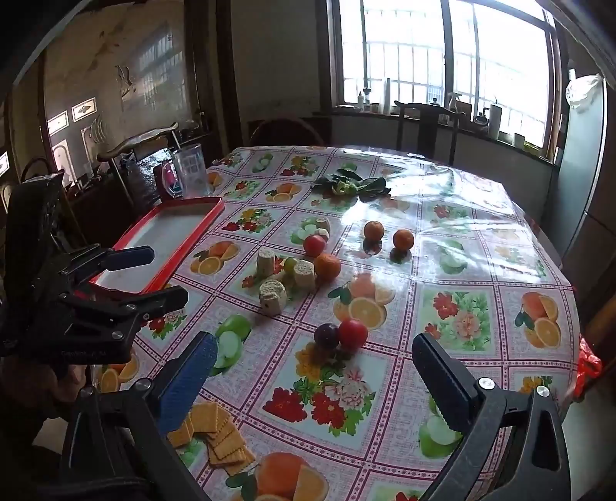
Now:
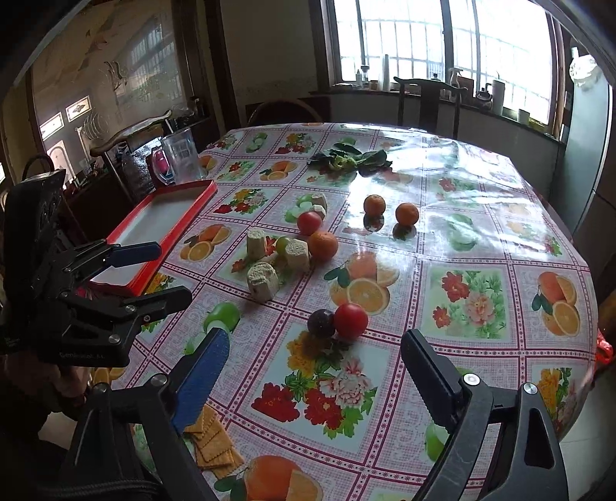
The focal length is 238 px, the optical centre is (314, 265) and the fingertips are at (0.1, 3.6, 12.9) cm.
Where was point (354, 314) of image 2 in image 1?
[356, 328]
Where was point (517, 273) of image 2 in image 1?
[502, 293]
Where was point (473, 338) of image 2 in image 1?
[461, 350]
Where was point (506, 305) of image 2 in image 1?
[491, 321]
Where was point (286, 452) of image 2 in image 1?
[295, 449]
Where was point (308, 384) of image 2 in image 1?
[315, 389]
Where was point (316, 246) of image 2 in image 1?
[321, 267]
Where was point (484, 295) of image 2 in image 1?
[471, 313]
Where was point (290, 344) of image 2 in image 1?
[298, 353]
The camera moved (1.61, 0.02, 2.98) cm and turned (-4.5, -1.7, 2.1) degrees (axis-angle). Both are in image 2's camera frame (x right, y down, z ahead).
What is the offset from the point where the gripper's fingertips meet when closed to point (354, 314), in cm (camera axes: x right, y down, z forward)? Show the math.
Same point in image 1: (356, 328)
Lens distortion: too large to triangulate
Estimated depth ≈ 20.5 cm
Right of the camera ≈ 3.5 cm
Down from the camera ≈ 4.4 cm
From the fingertips = (right, down, depth) - fingertips = (3.5, 4.4, 20.5) - (0.1, 3.6, 12.9) = (3.4, 0.8, 7.6) cm
If I closed now, would that point be between the fingertips? no
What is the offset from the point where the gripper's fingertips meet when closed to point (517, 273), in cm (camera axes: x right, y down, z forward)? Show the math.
Same point in image 1: (502, 293)
Lens distortion: too large to triangulate
Estimated depth ≈ 20.9 cm
Right of the camera ≈ 24.7 cm
Down from the camera ≈ 0.9 cm
From the fingertips = (right, down, depth) - fingertips = (24.7, 0.9, 20.9) - (0.1, 3.6, 12.9) = (24.6, -2.7, 8.0) cm
If I closed now, would that point be between the fingertips? no
